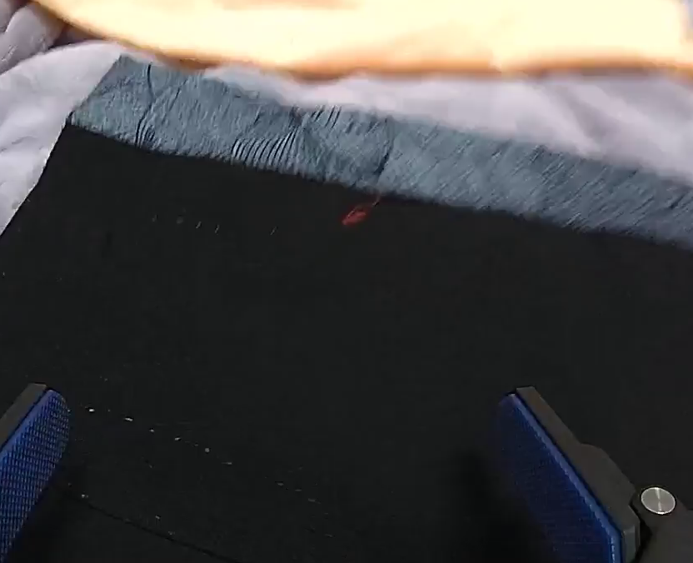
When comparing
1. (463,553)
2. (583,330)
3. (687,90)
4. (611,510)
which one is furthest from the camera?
(687,90)

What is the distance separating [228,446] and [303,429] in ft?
0.077

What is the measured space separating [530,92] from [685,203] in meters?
0.106

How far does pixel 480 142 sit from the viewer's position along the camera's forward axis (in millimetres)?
227

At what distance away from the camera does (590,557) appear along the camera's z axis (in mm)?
76

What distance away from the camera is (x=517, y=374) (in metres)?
0.164

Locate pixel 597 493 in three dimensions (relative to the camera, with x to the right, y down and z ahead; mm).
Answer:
(47, 39, 81)

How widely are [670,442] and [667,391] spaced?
0.019 meters

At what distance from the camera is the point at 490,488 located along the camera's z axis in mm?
146

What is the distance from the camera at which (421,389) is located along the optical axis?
0.161 metres

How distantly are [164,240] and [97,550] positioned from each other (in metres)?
0.120

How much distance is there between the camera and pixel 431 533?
5.45 inches

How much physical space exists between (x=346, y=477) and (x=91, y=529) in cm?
7.7

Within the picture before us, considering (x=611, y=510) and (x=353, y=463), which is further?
(x=353, y=463)

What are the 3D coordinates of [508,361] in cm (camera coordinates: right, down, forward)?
(5.5, 2.7, 16.7)

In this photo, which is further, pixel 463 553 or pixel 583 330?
pixel 583 330

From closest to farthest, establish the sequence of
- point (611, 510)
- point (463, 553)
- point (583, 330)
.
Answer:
point (611, 510) < point (463, 553) < point (583, 330)

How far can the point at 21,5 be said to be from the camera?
24.9cm

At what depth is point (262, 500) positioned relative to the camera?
0.139 m

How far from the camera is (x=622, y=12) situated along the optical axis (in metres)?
0.294

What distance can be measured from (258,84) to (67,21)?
144 millimetres

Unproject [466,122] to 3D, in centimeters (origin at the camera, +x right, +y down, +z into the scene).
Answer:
(6.2, -7.9, 24.8)

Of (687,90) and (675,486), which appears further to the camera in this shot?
(687,90)
